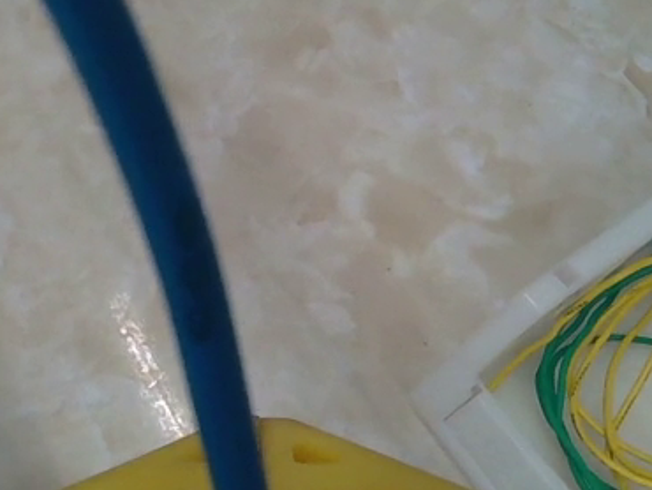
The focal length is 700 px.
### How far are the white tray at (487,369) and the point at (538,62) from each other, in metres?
around 0.180 metres

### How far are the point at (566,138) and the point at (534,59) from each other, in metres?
around 0.047 metres

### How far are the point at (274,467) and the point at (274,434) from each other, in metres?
around 0.010 metres

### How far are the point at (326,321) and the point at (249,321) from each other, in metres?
around 0.034 metres

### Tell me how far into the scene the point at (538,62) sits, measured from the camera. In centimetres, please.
around 35.8 centimetres

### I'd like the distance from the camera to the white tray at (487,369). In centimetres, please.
around 25.2 centimetres

